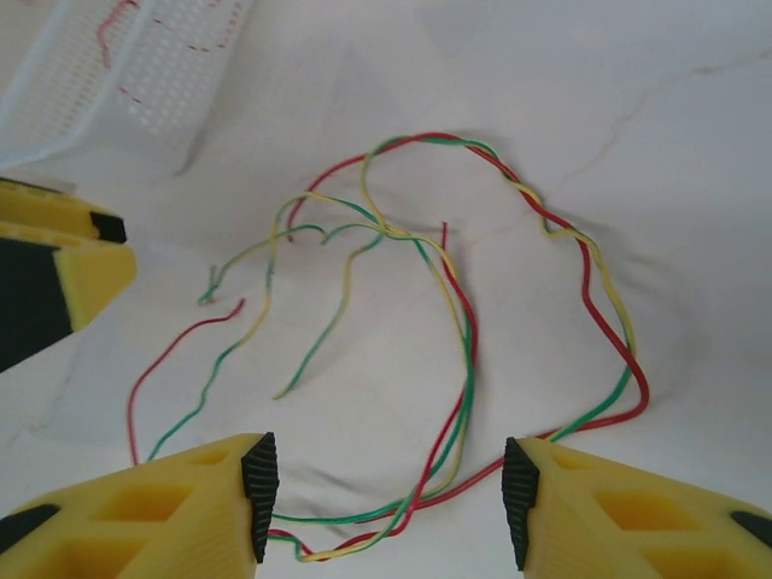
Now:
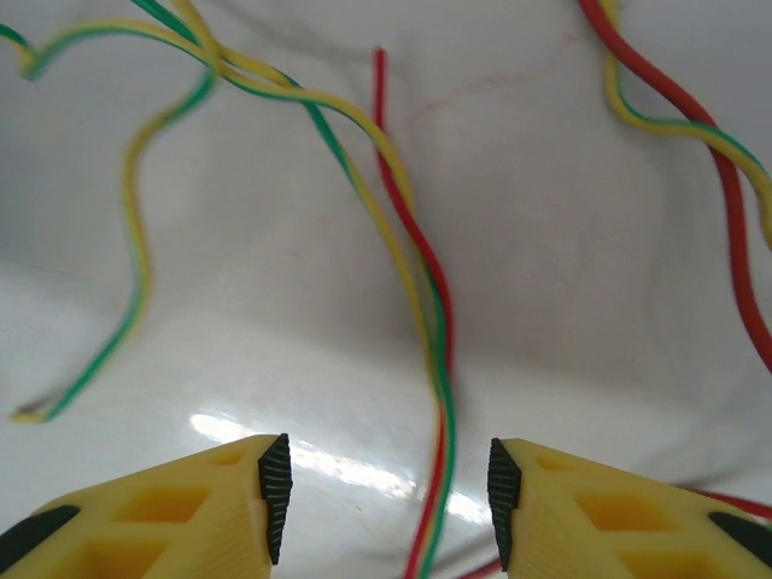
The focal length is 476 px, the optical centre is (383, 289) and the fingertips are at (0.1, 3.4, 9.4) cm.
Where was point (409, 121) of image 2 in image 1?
[456, 247]
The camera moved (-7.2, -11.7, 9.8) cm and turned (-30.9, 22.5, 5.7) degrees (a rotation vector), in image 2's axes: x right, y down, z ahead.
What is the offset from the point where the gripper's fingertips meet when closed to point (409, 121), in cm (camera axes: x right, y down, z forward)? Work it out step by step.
In image 1: (456, 247)
Lens distortion: small
With the camera's turn undone = (456, 247) rotated by (30.9, -22.5, -5.7) degrees = (234, -63)
Parallax in y = -63 − 121 = -184 px
Pixels from centre = -63 − 289 = -352 px
Depth = (focal length × move down − pixels from centre × move ahead) ÷ parallax = (476 × (-11.7) − (-352) × 9.8) ÷ (-184) = (-5569.2 − (-3449.6)) ÷ (-184) = -2119.6 ÷ (-184) = 11.5 cm
Right of the camera = (x − centre x) × depth ÷ focal length = (409 − 383) × 11.5 ÷ 476 = 0.6 cm
Down from the camera = (y − centre y) × depth ÷ focal length = (121 − 289) × 11.5 ÷ 476 = -4.1 cm
Offset = (right, down, depth) − fingertips = (0.6, -4.1, 11.5) − (0.1, 3.4, 9.4) = (0.5, -7.5, 2.1) cm
Is that point where the fingertips would close? no
